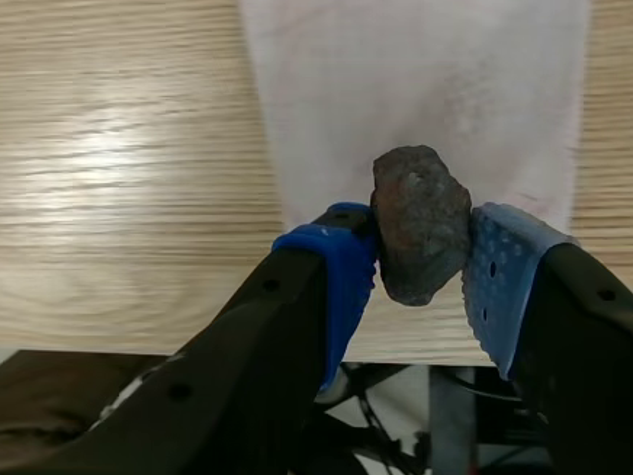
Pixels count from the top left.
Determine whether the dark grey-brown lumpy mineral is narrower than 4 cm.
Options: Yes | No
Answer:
Yes
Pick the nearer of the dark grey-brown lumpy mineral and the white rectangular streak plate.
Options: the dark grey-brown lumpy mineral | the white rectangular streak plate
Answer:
the white rectangular streak plate
